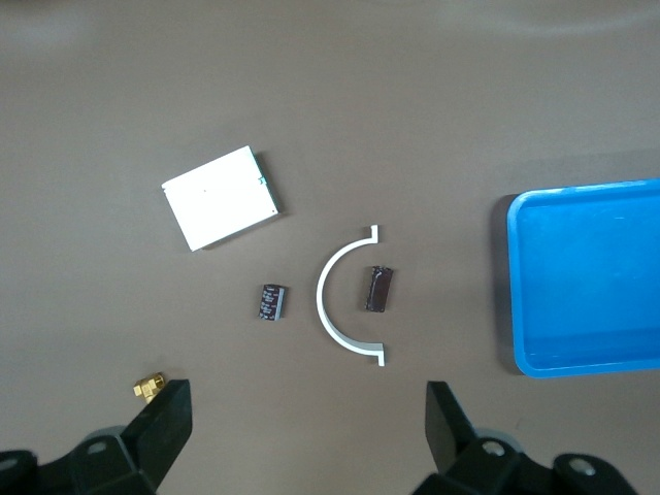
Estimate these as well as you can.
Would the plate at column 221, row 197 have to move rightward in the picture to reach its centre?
yes

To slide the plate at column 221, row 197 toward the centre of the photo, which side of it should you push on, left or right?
left

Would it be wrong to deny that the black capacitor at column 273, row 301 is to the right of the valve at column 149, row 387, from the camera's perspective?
yes

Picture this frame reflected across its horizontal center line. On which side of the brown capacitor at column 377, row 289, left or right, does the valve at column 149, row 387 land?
left

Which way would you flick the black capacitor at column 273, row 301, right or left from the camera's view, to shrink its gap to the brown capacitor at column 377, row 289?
right

